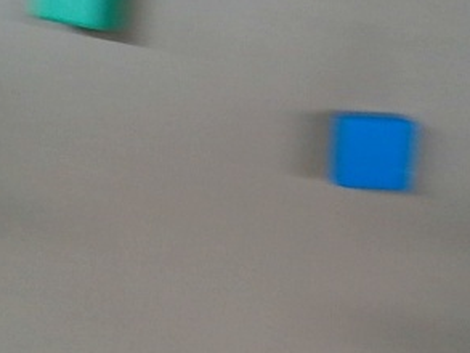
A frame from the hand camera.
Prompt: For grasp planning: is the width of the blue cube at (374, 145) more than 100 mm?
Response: no

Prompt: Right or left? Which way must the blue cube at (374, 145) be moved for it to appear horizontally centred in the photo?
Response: left

